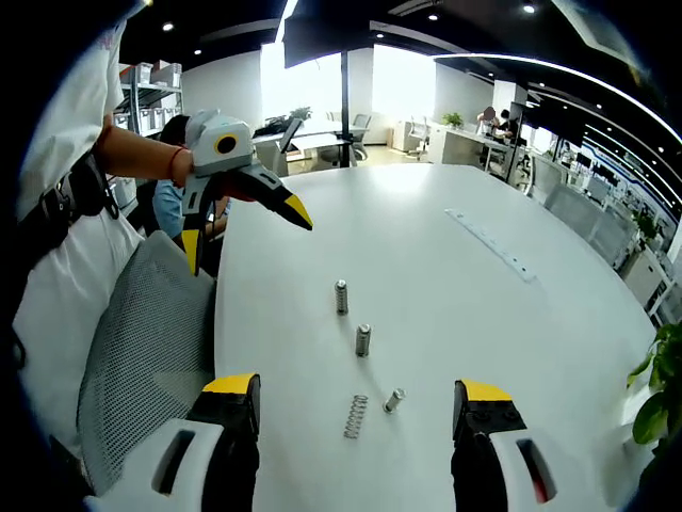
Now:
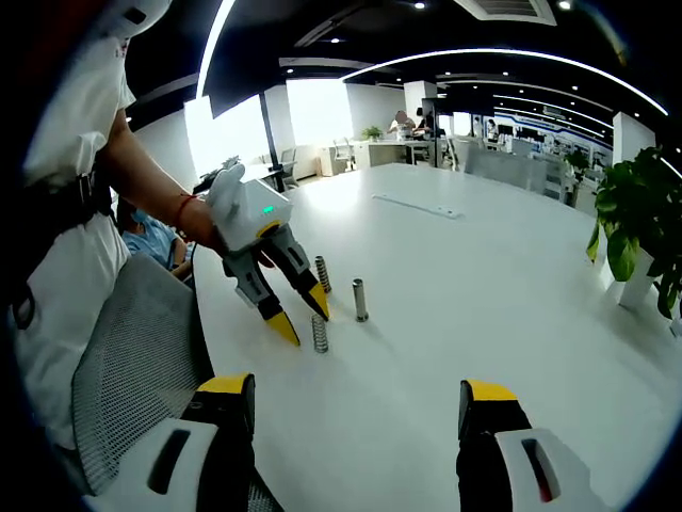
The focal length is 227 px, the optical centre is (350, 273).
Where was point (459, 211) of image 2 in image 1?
[534, 273]
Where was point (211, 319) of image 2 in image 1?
[226, 338]
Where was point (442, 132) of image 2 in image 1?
[523, 142]
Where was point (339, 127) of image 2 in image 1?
[420, 104]
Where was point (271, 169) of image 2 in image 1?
[339, 136]
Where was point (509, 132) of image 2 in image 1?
[586, 164]
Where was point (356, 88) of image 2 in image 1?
[446, 69]
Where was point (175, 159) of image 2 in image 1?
[243, 97]
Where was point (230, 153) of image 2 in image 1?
[302, 102]
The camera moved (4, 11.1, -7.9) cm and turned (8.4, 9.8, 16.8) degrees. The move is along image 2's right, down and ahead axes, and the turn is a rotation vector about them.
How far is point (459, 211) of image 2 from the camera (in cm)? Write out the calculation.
Same point in image 1: (534, 273)
Lens distortion: too large to triangulate
Depth by eye ≈ 54.5 cm
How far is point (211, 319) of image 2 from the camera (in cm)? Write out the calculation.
Same point in image 1: (226, 338)
Lens distortion: too large to triangulate
Depth by eye ≈ 30.8 cm
